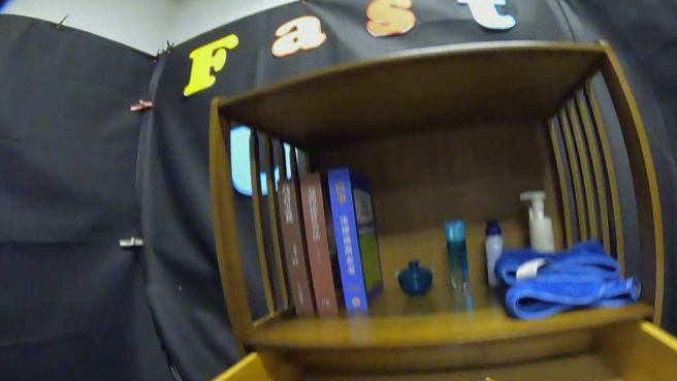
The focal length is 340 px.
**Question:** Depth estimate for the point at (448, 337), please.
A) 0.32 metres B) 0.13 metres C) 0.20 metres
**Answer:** A

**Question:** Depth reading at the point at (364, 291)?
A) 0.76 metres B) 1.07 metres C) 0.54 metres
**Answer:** C

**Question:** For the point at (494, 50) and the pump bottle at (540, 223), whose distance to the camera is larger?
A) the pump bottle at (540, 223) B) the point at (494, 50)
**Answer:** A

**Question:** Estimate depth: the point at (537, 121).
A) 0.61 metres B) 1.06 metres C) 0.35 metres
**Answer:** A

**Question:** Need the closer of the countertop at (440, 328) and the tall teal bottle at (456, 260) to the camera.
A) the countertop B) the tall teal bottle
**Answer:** A

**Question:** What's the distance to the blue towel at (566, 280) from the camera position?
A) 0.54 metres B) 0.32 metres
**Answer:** B

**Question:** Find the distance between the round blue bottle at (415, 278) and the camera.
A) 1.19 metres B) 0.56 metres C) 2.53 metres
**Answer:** B

